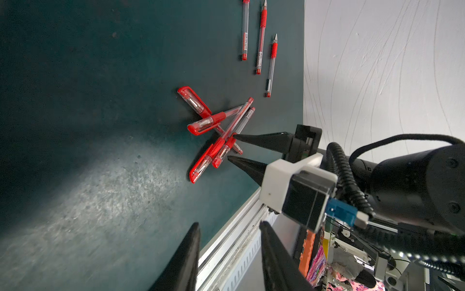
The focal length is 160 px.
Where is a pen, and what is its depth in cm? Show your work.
Location: (275, 40)
Endpoints: (268, 97), (276, 34)
Apparent size = √((276 − 268)² + (97 − 34)²) = 64 px
Real size ≈ 13.7 cm
Depth = focal length × real size ÷ apparent size = 160 × 13.7 ÷ 64 = 34.2 cm
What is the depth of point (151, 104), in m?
0.156
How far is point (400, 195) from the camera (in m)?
0.142
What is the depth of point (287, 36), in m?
0.438
